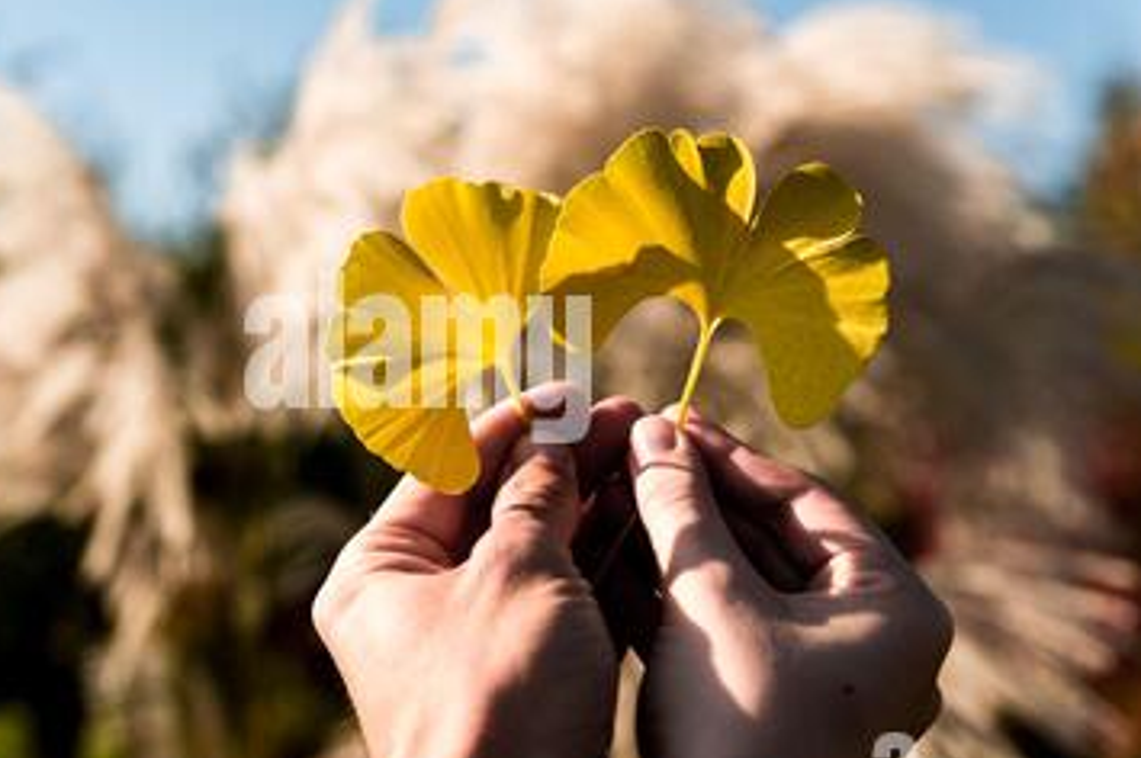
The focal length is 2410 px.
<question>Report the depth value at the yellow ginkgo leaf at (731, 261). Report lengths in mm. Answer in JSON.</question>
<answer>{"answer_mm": 629}</answer>
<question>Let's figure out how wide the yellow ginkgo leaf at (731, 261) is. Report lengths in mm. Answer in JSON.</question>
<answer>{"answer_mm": 88}</answer>
